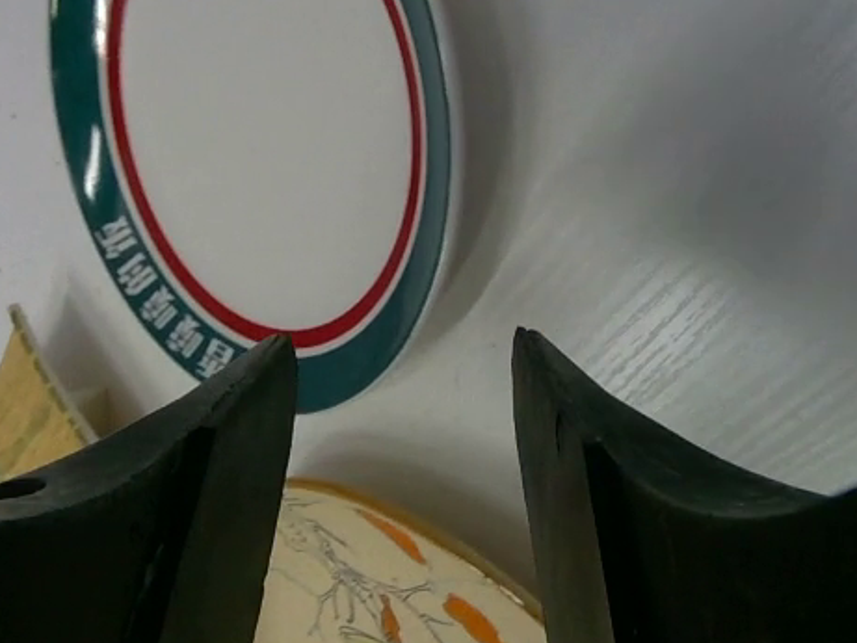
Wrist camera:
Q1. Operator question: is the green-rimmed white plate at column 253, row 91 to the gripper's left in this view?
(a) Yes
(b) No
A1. a

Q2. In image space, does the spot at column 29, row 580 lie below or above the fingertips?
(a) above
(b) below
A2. b

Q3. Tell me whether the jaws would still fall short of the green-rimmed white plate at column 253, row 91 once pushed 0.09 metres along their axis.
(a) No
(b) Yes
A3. b

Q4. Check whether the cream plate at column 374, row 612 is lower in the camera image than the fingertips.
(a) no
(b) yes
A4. b

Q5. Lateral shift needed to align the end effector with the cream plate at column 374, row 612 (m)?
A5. 0.016 metres left

